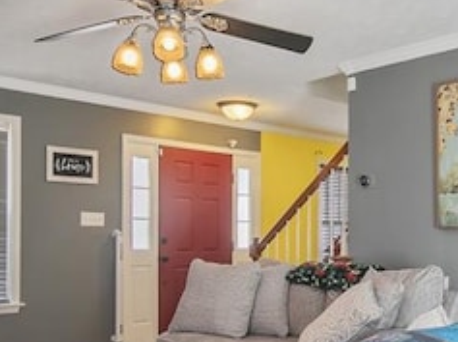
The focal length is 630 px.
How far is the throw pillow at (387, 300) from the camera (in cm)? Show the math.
Edge pixels: (383, 271), (393, 326)
Actual size ≈ 28.7 cm
Size in pixels = √((393 - 383)² + (326 - 271)²) = 56 px
Distance = focal length × actual size / size in pixels = 630 × 28.7 / 56 = 322.9 cm
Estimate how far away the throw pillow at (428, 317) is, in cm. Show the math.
Edge pixels: (406, 328), (447, 313)
Actual size ≈ 13.5 cm
Size in pixels = √((447 - 406)² + (328 - 313)²) = 44 px
Distance = focal length × actual size / size in pixels = 630 × 13.5 / 44 = 193.3 cm
